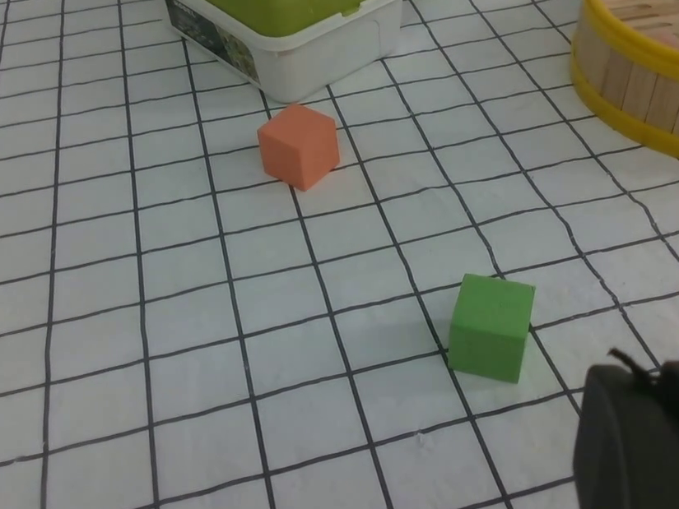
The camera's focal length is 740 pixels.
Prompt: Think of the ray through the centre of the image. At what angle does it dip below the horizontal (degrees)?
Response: 45

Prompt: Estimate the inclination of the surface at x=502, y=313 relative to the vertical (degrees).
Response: 89

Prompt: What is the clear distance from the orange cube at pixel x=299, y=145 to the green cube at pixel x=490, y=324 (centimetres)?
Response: 14

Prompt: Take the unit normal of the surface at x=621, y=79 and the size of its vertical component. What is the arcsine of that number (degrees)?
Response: 1

